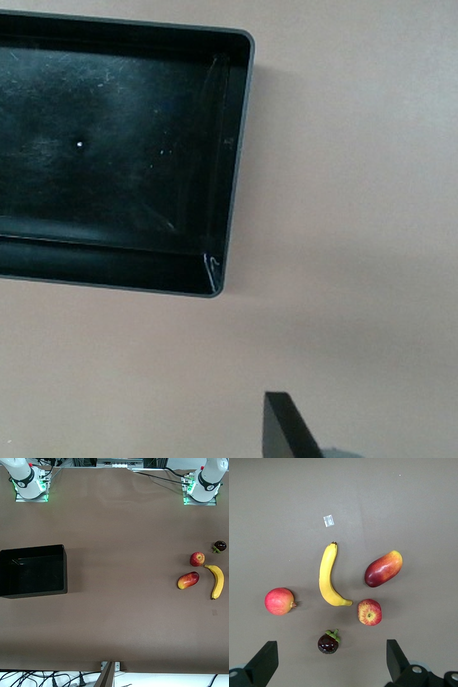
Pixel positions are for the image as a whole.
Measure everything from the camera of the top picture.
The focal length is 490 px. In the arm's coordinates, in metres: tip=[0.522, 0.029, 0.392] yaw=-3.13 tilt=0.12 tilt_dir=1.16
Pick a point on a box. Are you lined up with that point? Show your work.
Box: at (63, 22)
Spot straight below the gripper: (160, 198)
Offset right in the image ≈ -0.081 m
Offset up in the image ≈ 0.173 m
Image right, in the arm's axes = (cos(yaw), sin(yaw)) = (cos(-3.13), sin(-3.13)) = (-1.000, -0.012)
Image up, in the arm's axes = (-sin(yaw), cos(yaw)) = (0.012, -1.000)
Move = offset right * image right + offset up * image up = -0.081 * (-1.000, -0.012) + 0.173 * (0.012, -1.000) = (0.083, -0.172) m
New position = tip + move = (0.522, 0.029) + (0.083, -0.172) = (0.605, -0.143) m
Length of the move = sqrt(0.083^2 + (-0.172)^2) = 0.191 m
Lined up (within 0.02 m)? 0.191 >= 0.02, so no
